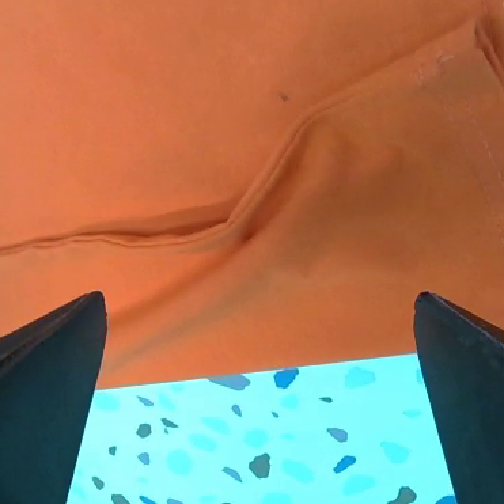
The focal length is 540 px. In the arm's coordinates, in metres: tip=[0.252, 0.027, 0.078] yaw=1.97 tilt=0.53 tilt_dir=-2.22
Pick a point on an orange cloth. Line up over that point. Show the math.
Orange cloth: pixel (260, 121)
Spot straight below the gripper: (306, 218)
Offset right in the picture ≈ -0.020 m
Offset up in the picture ≈ 0.035 m
Picture right, in the arm's axes = (cos(yaw), sin(yaw)) = (cos(1.97), sin(1.97)) = (-0.389, 0.921)
Picture up, in the arm's axes = (-sin(yaw), cos(yaw)) = (-0.921, -0.389)
Move = offset right × picture right + offset up × picture up = -0.020 × (-0.389, 0.921) + 0.035 × (-0.921, -0.389) = (-0.024, -0.032) m
Target = tip + move = (0.252, 0.027) + (-0.024, -0.032) = (0.228, -0.005) m
Distance to move = √((-0.024)² + (-0.032)²) = 0.040 m
Lined up already (within 0.02 m)? 0.040 ≥ 0.02, so no
